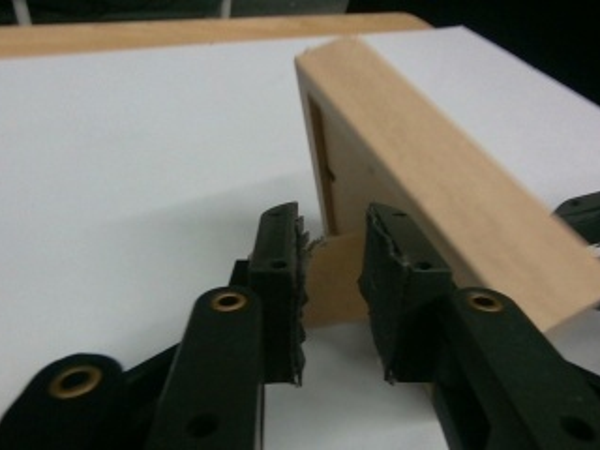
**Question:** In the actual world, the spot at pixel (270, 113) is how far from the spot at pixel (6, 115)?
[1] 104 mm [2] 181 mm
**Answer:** 2

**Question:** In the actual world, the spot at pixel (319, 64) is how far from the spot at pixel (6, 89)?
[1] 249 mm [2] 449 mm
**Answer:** 1

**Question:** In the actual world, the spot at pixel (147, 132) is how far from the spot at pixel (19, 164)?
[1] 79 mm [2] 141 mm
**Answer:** 1

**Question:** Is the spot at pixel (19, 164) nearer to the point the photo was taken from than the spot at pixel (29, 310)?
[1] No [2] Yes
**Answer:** 1

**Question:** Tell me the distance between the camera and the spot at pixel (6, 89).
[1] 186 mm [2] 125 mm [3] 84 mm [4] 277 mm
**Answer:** 4

